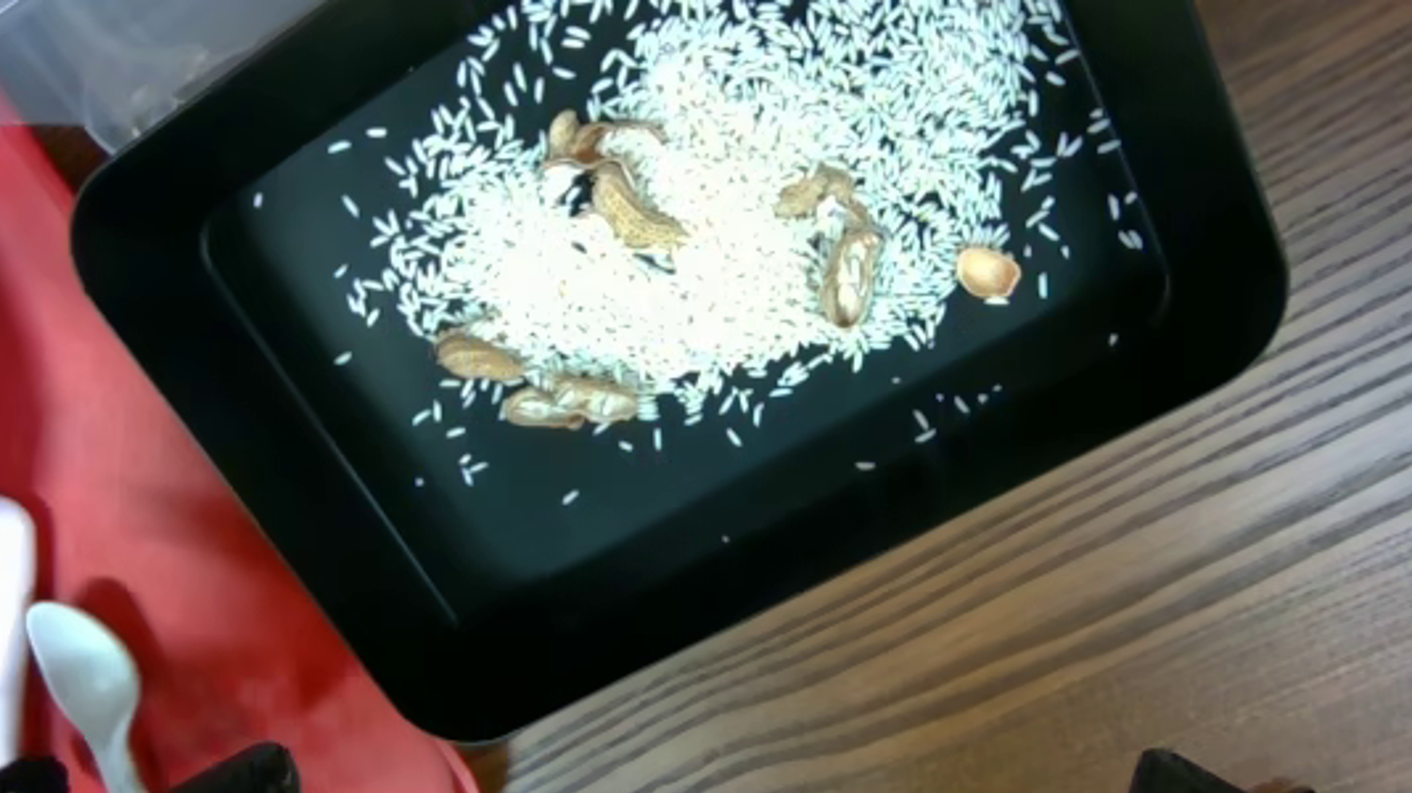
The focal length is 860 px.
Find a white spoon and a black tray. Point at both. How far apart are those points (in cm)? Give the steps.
White spoon: at (80, 656), depth ≈ 28.9 cm
Black tray: at (503, 596), depth ≈ 28.5 cm
Gap across the image ≈ 14.8 cm
Depth gap = 28.9 - 28.5 = 0.4 cm
Total distance = √(gap across the image² + depth gap²) = √(14.8² + 0.4²) = 14.8 cm
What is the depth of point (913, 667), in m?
0.288
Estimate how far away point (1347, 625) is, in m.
0.276
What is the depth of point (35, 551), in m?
0.286
